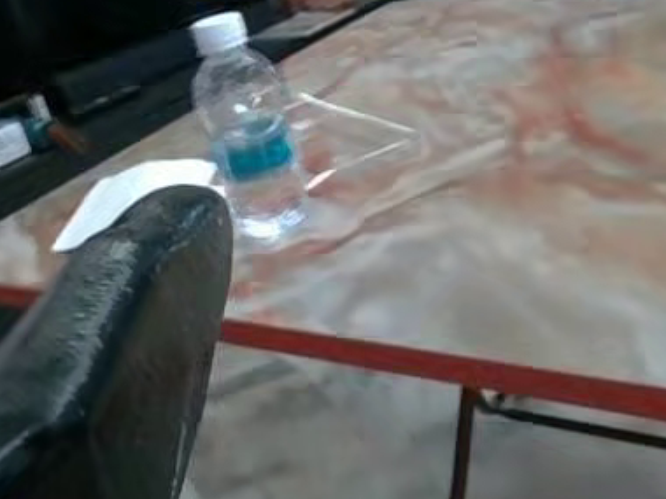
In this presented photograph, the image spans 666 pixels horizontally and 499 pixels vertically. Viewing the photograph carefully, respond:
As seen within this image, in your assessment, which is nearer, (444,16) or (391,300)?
(391,300)

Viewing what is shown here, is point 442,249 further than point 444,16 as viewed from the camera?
No

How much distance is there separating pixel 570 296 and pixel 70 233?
1.175ft

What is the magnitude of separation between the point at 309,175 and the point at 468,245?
17.8cm

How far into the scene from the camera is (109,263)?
0.072 m

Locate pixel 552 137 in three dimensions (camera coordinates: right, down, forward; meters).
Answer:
(0.162, -0.083, 0.523)

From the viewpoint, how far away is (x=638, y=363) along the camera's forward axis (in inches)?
11.57

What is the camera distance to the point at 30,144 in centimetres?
137.4

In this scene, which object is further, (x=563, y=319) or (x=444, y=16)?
(x=444, y=16)

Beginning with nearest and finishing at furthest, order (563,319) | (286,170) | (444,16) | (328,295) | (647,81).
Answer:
(563,319) < (328,295) < (286,170) < (647,81) < (444,16)

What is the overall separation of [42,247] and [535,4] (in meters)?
0.714

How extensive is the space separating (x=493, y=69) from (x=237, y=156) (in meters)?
0.374

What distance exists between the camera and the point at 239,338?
38.9 cm

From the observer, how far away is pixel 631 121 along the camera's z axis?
52.1cm

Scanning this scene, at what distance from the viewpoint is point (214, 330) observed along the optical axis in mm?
97

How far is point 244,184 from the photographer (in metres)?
0.443

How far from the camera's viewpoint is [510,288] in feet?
1.184

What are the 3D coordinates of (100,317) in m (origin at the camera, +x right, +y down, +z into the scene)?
(-0.021, 0.006, 0.065)

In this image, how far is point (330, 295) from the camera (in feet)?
1.281

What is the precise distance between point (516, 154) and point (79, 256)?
1.526 ft

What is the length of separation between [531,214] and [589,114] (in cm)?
16.8

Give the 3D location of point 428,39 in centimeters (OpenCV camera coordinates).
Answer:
(11.5, -26.1, 87.7)

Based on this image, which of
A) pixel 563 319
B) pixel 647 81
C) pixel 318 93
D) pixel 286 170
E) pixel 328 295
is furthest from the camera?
pixel 318 93
